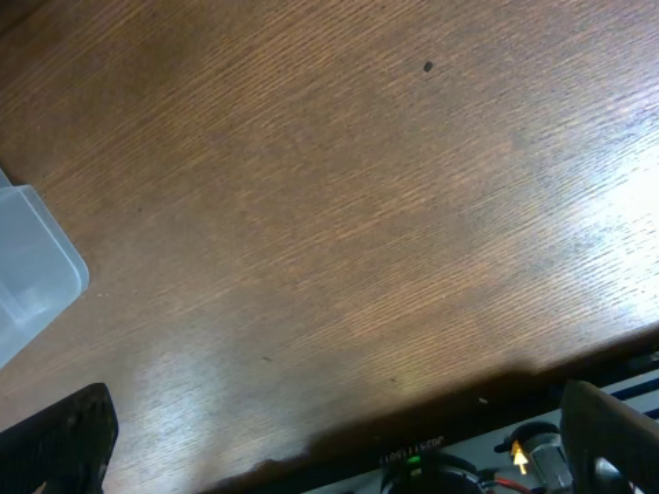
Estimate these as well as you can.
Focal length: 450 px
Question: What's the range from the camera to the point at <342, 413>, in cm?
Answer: 29.9 cm

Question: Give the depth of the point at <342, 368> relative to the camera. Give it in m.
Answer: 0.286 m

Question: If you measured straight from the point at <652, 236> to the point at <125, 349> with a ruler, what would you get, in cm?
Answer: 32.5 cm

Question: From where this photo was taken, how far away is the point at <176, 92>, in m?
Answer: 0.235 m

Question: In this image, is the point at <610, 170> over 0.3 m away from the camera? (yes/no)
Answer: no

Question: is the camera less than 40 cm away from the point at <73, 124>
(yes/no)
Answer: yes

